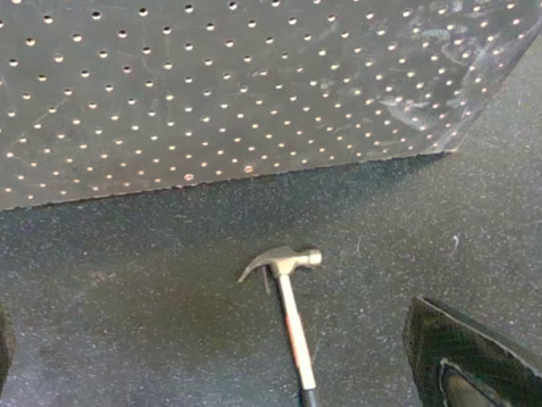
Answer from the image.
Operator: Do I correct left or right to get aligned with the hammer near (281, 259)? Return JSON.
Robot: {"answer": "right"}
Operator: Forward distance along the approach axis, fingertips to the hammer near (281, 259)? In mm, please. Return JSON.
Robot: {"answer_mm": 193}
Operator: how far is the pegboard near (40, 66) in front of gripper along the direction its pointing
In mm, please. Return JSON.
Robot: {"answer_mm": 178}
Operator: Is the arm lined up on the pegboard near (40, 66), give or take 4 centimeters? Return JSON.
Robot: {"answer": false}
